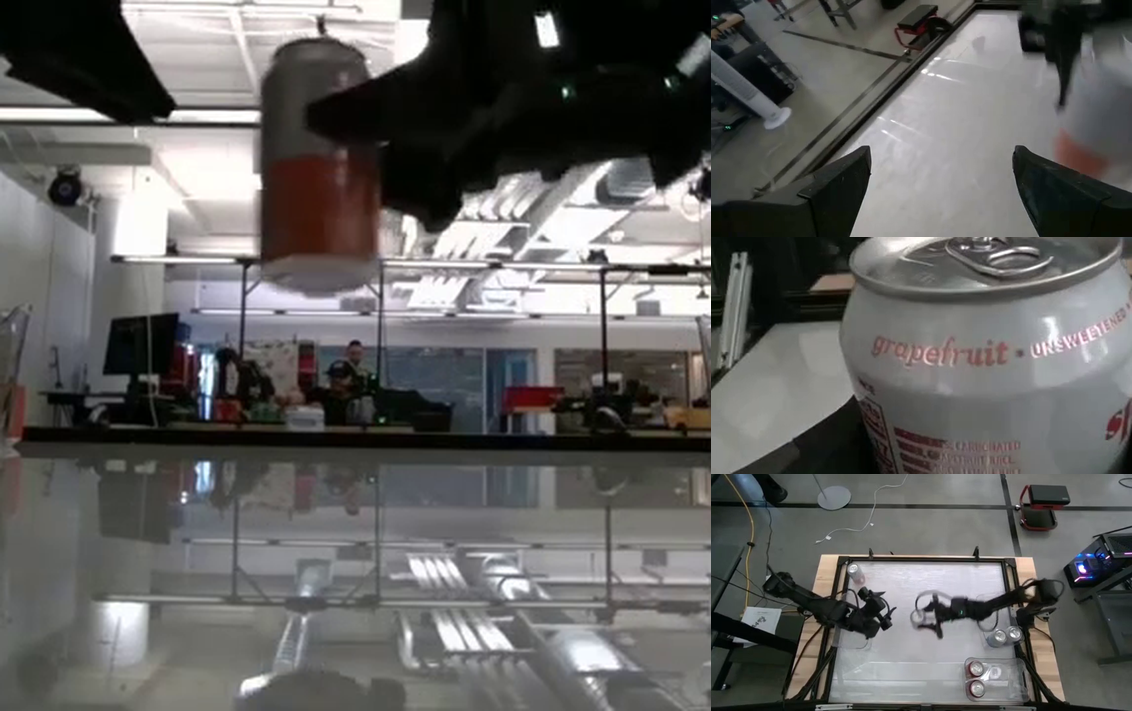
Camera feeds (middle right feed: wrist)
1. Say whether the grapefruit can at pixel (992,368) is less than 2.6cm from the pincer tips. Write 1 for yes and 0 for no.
0
